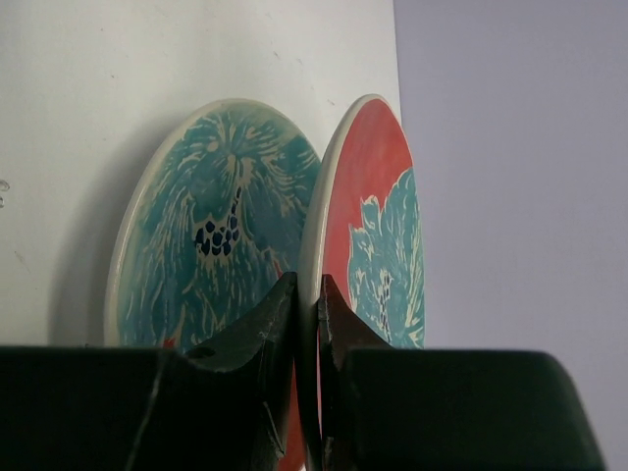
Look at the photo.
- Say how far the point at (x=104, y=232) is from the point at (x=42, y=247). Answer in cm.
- 2.4 cm.
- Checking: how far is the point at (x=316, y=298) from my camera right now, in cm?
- 11.4 cm.
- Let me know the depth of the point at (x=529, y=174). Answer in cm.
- 60.2 cm.
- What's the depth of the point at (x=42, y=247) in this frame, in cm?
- 13.0 cm.
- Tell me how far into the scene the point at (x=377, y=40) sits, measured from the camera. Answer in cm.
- 54.7 cm.
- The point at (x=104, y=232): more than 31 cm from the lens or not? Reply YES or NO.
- NO.
